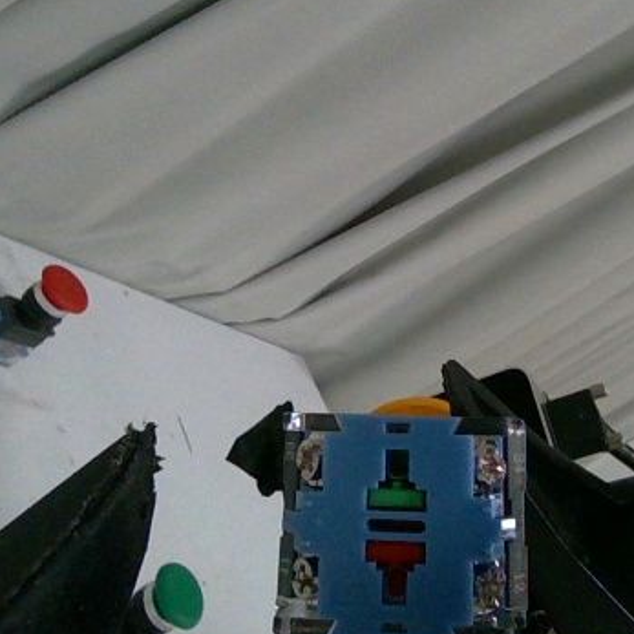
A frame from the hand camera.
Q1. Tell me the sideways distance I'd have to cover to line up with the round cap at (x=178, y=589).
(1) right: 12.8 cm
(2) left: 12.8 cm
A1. (2)

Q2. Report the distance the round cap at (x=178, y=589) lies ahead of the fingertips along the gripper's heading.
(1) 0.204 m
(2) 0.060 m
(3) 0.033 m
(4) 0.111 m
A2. (1)

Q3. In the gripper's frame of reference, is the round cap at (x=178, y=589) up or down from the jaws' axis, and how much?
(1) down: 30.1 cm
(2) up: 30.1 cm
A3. (1)

